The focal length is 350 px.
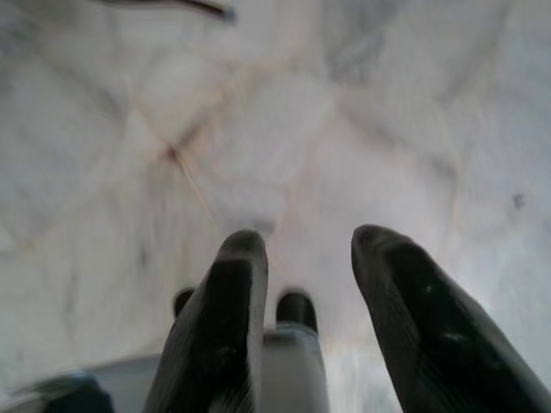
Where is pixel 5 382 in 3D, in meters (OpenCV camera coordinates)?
(-0.560, 0.368, 0.720)

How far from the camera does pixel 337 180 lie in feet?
2.166

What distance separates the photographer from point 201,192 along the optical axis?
696 mm

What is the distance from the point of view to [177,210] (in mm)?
698

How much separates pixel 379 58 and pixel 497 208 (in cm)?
35.7

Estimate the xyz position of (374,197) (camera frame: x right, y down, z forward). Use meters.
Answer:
(0.183, -0.013, 0.645)

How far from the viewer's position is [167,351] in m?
0.062

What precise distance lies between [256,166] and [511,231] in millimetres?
475

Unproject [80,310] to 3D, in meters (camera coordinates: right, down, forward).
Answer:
(-0.402, 0.217, 0.709)

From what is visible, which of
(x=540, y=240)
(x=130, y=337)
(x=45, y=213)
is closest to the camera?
(x=540, y=240)

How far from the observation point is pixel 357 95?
0.679 m

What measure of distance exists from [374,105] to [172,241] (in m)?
0.477

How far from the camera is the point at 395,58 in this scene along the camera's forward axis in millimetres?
680

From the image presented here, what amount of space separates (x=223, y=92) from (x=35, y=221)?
526mm

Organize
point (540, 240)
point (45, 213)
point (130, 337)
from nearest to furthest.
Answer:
point (540, 240) → point (130, 337) → point (45, 213)

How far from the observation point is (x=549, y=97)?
629 millimetres

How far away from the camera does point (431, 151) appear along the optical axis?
64.2cm

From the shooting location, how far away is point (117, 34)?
2.757 feet

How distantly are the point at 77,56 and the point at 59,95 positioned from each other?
108 millimetres

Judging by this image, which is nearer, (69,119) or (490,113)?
(490,113)

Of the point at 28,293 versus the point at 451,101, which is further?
the point at 28,293

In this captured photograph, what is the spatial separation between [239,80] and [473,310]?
0.736 m

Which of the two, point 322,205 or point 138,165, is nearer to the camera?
point 322,205
